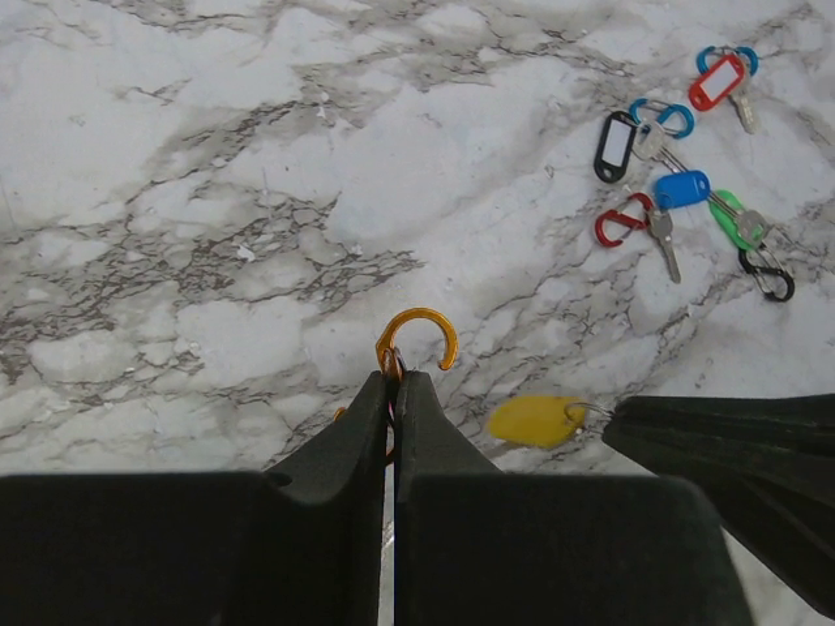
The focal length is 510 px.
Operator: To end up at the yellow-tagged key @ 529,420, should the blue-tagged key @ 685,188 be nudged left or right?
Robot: left
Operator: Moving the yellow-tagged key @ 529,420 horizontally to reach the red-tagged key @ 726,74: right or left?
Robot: right
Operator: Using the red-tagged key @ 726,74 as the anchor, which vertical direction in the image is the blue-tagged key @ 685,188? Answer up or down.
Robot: down
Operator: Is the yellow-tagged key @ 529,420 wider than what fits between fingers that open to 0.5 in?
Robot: yes
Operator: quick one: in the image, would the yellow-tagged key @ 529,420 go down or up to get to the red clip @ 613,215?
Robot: up
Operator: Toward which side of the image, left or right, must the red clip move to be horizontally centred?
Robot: left
